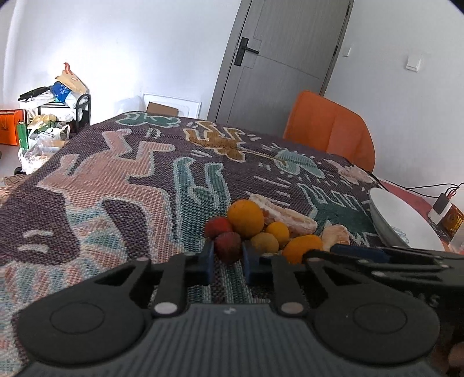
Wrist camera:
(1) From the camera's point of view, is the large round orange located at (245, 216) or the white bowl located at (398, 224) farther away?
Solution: white bowl
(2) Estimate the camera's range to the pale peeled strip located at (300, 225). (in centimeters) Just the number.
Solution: 22.0
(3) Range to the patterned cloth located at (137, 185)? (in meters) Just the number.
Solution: 0.220
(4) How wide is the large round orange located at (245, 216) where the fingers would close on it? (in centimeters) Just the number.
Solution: 3.1
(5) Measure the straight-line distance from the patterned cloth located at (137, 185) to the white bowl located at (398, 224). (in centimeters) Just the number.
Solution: 44.0
